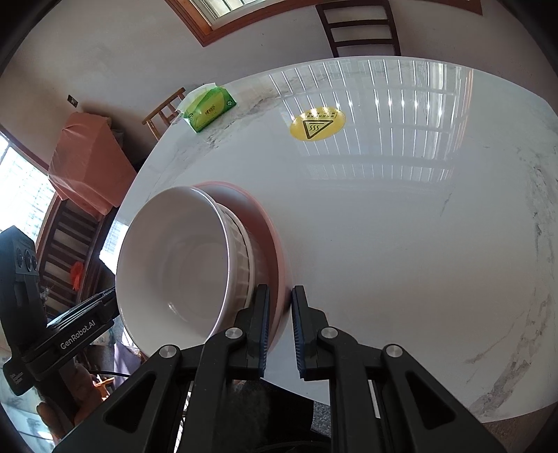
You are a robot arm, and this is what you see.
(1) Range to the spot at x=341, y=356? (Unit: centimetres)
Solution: 6.4 cm.
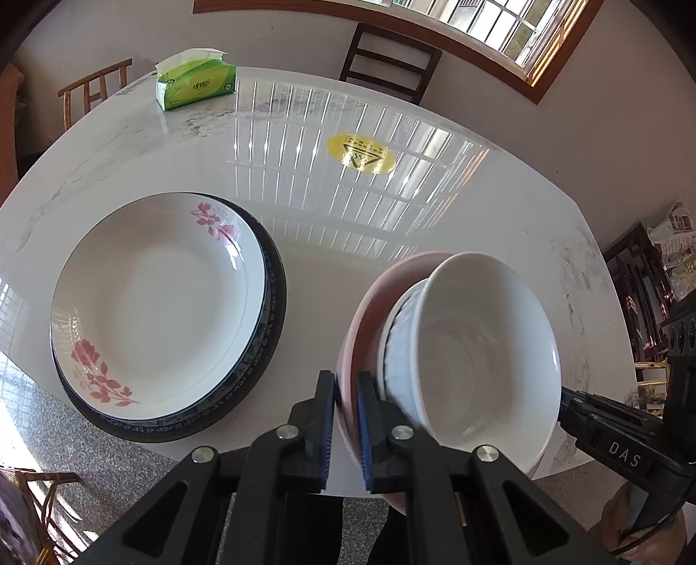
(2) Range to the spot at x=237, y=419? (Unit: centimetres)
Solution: 15.6 cm.
